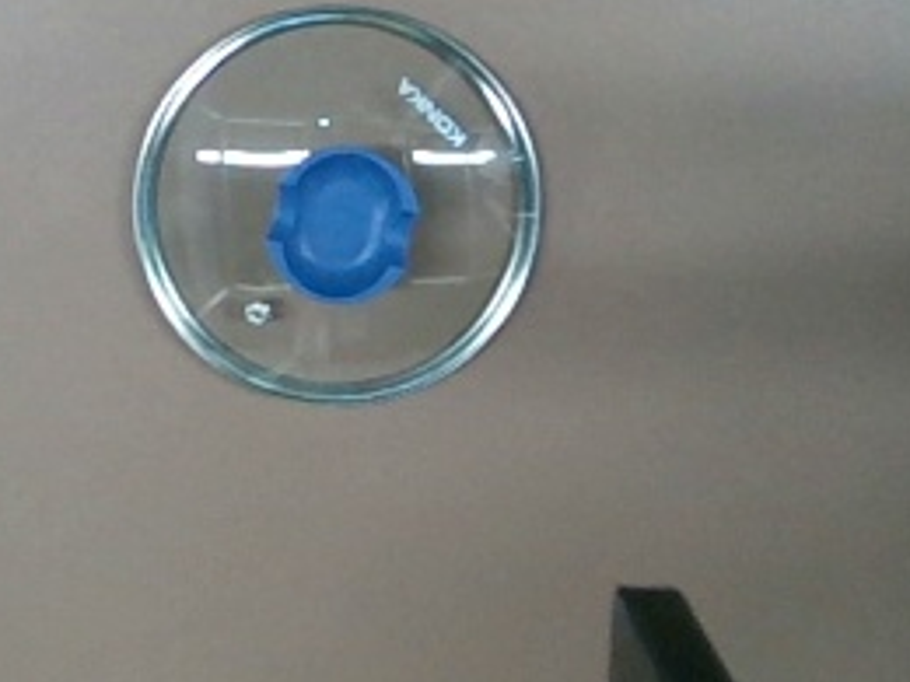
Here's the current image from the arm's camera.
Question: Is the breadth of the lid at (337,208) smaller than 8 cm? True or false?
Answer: False.

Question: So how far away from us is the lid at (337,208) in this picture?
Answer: 53.5 cm.

